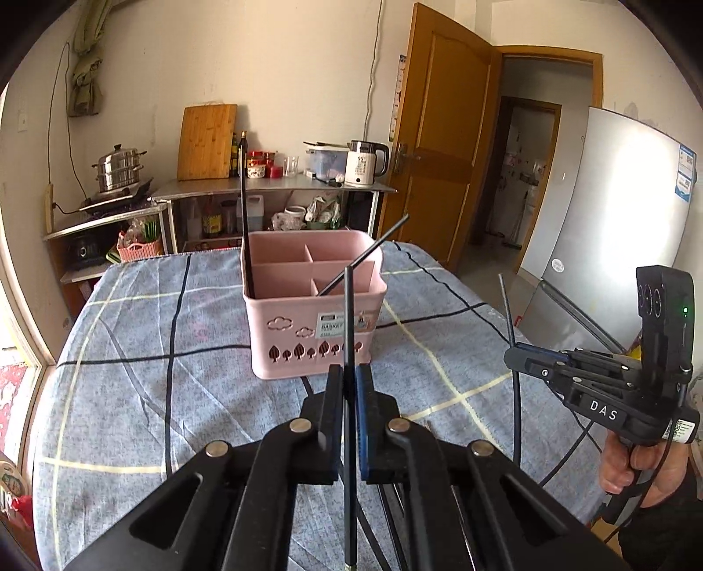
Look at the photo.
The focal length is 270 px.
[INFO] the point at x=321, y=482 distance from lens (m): 0.066
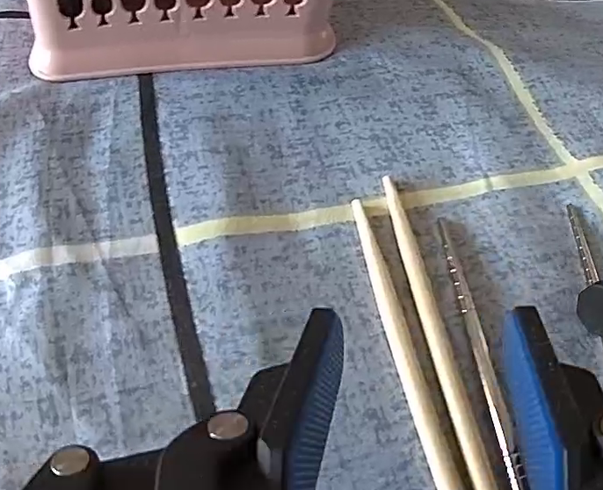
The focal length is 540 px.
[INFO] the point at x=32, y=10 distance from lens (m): 0.194
